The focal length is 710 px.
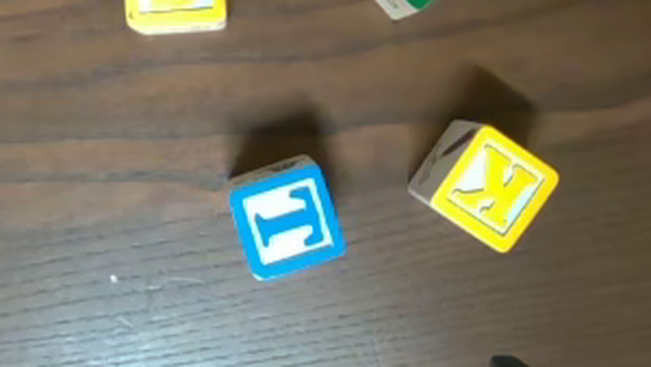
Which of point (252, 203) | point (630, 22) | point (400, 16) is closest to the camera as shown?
point (252, 203)

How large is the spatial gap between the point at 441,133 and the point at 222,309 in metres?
0.099

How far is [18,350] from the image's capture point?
0.798 feet

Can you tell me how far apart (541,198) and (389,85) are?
2.44 inches

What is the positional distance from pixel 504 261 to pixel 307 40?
0.106 meters

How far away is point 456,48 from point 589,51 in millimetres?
46

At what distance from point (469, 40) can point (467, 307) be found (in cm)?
9.5

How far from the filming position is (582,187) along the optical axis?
26.3cm

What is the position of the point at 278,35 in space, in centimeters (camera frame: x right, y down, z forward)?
(-1.7, -5.1, 24.1)

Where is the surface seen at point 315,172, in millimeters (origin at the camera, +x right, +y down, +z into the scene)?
(-4, -3, 218)

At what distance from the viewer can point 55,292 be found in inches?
9.54

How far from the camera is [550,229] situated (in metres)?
0.263

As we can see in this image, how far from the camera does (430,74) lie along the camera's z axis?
0.820 feet

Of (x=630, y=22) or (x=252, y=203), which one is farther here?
(x=630, y=22)

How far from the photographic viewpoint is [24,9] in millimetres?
228

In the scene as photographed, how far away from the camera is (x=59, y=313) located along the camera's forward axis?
0.799 ft

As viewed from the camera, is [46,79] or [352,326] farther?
[352,326]

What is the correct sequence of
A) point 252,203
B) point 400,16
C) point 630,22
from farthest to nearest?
point 630,22 > point 400,16 > point 252,203

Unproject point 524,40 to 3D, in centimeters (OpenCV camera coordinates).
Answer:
(6.7, -4.9, 25.3)

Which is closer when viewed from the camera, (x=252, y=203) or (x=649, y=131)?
(x=252, y=203)

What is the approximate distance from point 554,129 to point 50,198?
0.178 m

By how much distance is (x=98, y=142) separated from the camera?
0.779 feet

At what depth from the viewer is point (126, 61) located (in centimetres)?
23.5
